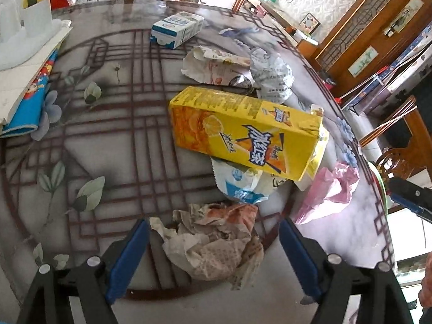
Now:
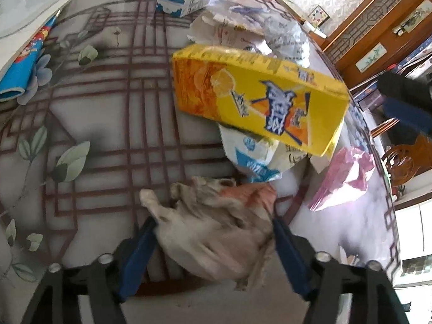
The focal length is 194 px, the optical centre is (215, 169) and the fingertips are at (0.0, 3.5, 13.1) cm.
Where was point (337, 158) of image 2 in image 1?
[318, 177]
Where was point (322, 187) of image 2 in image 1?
[305, 204]
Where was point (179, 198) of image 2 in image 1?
[179, 221]
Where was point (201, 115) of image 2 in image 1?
[196, 150]
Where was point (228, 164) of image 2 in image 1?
[220, 192]
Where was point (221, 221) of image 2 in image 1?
[212, 236]
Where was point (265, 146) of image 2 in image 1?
[250, 175]
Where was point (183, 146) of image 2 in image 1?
[183, 178]
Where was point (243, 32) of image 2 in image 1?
[231, 65]
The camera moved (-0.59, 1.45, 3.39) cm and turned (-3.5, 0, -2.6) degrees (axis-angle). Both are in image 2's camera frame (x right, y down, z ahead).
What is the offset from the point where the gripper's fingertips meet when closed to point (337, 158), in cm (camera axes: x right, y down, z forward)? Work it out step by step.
Same point in image 1: (318, 177)
Lens distortion: too large to triangulate
Depth by eye ~ 17.5 cm
Right of the camera ~ 12.9 cm
Down from the camera ~ -1.2 cm
From the fingertips = (right, down, depth) - fingertips = (12.9, -1.2, 17.5) - (0.0, 3.5, 13.1) = (12.9, -4.7, 4.4) cm
If I closed now, would that point be between the fingertips? no
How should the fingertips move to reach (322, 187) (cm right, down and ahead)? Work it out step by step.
Same point in image 1: (305, 204)
Lens distortion: too large to triangulate
Depth by eye ~ 17.7 cm
Right of the camera ~ 11.1 cm
Down from the camera ~ 1.8 cm
From the fingertips = (right, down, depth) - fingertips = (11.1, 1.8, 17.7) - (0.0, 3.5, 13.1) = (11.1, -1.7, 4.6) cm
If I closed now, would that point be between the fingertips? no
